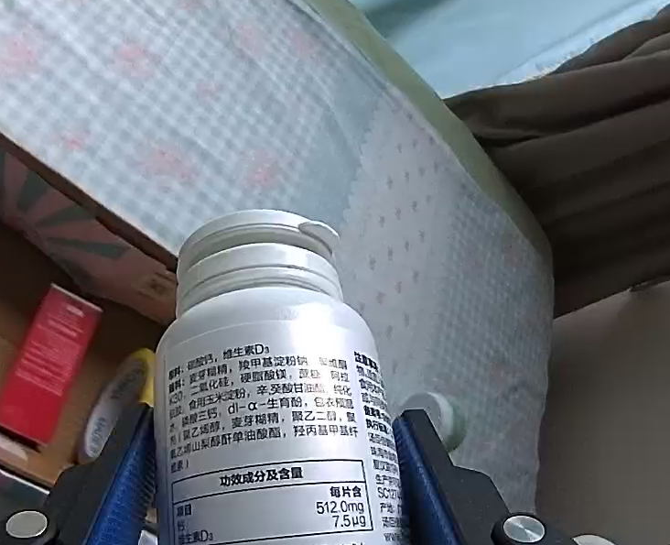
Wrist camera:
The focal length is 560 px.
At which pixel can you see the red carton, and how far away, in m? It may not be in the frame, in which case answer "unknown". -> <47, 373>, 0.32 metres
